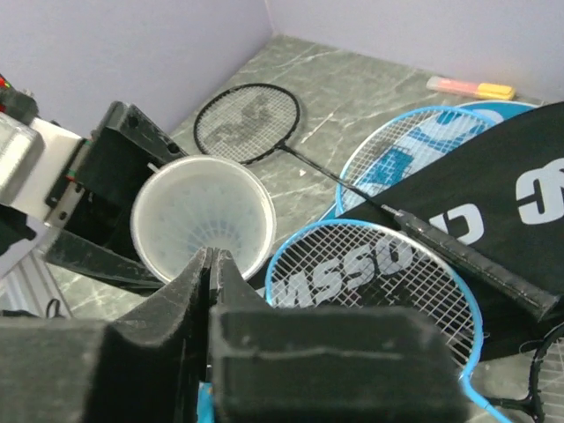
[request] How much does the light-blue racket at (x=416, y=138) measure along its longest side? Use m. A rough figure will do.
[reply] 0.20 meters or so.
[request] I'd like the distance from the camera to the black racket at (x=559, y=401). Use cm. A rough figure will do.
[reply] It's about 35 centimeters away.
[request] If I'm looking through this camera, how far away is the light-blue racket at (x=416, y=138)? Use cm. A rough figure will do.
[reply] Depth: 55 centimeters.
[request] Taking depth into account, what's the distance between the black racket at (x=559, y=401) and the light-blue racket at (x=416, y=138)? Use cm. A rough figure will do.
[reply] ~34 centimeters
